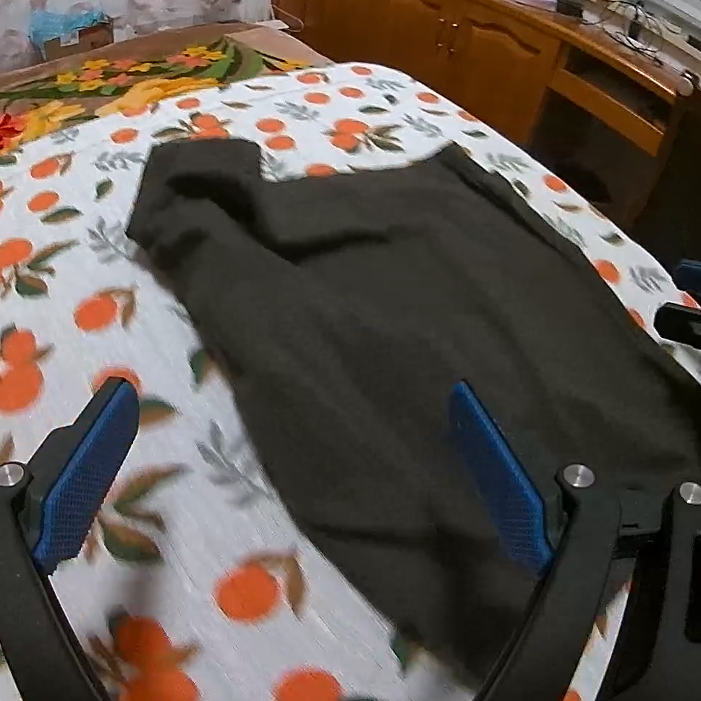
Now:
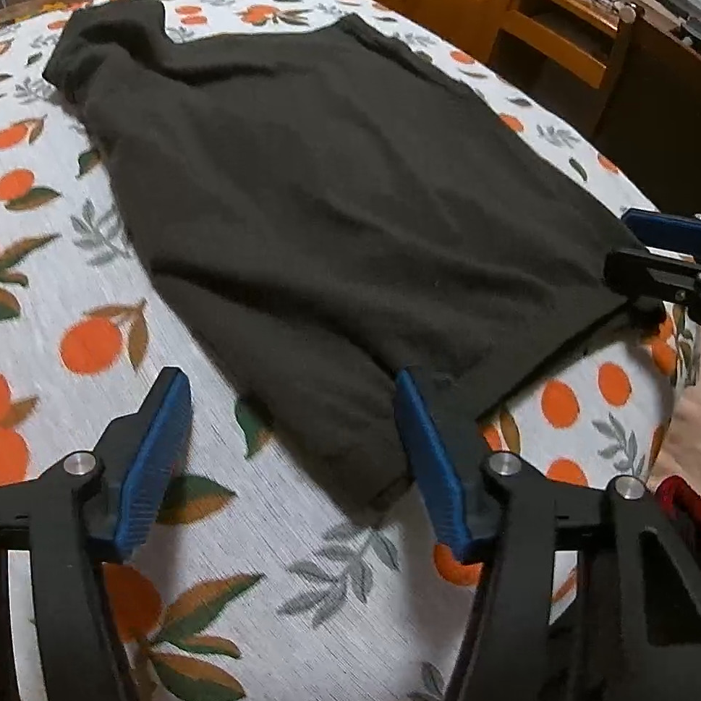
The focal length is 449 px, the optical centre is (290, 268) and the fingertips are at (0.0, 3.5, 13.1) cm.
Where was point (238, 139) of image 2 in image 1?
[371, 350]
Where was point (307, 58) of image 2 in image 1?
[416, 211]
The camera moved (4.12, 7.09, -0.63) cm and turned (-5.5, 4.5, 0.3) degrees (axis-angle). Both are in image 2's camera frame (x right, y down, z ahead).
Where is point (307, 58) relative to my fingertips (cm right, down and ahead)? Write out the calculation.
Same point in image 1: (416, 211)
Lens distortion: too large to triangulate
Depth ~ 24.0 cm
Right of the camera ~ 1.0 cm
Down from the camera ~ -12.2 cm
From the fingertips = (right, down, depth) - fingertips = (1.0, -12.2, 24.0) - (0.0, 3.5, 13.1) = (1.0, -15.7, 10.9) cm
Between the fingers? no
